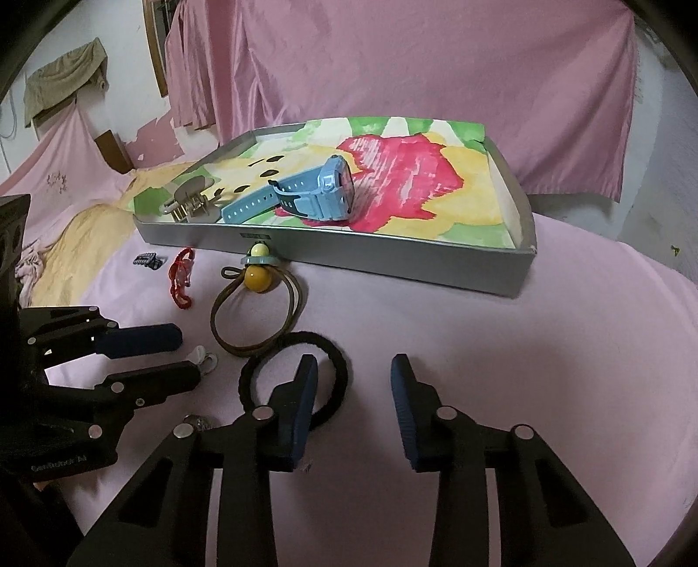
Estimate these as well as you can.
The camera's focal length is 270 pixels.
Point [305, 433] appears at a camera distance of 0.080 meters.
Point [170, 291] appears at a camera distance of 0.169 meters.
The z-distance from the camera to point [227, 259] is 0.185 meters.
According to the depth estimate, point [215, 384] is 0.125 meters from the camera.
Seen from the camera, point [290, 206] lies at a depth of 0.192 meters.
